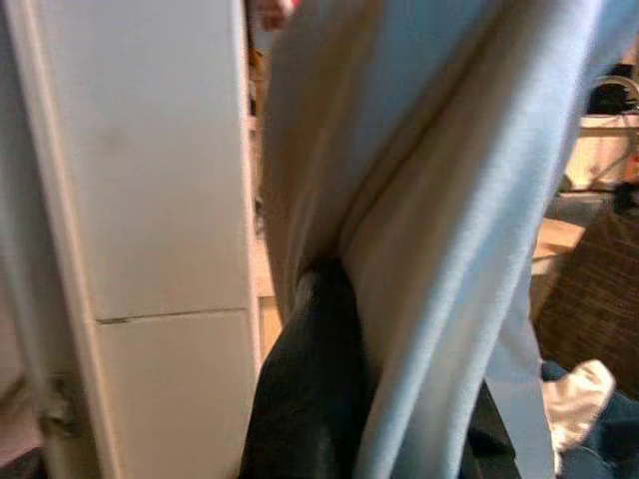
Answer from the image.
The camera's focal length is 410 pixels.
Question: 20 inches: is pixel column 155, row 401 farther than that from the camera? Answer in JSON.
Answer: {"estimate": false}

Question: Give me the direct distance from pixel column 155, row 401 to pixel column 149, row 205. (in inches) Round it. Answer in JSON.
Answer: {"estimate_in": 7}

Question: Depth difference? pixel column 615, row 299 vs. pixel column 379, row 33. (in inches) Round it. Answer in JSON.
Answer: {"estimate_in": 19}

Question: Distance of pixel column 345, row 131 from the lens? (in inches) Round it. Answer in JSON.
Answer: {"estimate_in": 3}

Question: Which of these two is further from the camera: pixel column 149, row 205, pixel column 353, row 232? Answer in JSON.
Answer: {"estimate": "pixel column 149, row 205"}

Question: What's the spatial distance between pixel column 615, row 299 and pixel column 353, row 232? (in inches) Round it. Answer in JSON.
Answer: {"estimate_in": 25}

